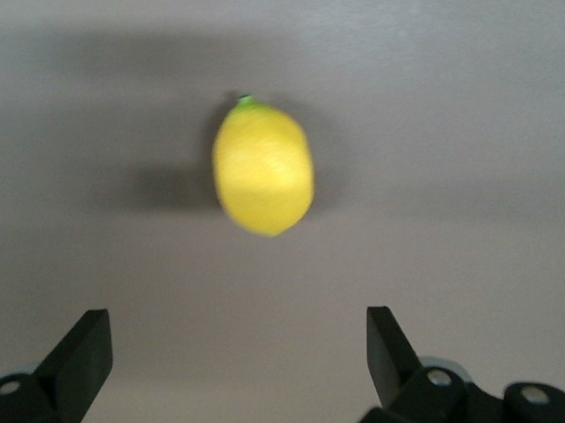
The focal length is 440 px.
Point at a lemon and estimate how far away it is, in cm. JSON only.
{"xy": [262, 167], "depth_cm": 26.1}
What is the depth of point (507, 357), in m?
0.352
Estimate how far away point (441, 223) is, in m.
0.323
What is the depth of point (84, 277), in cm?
33.3
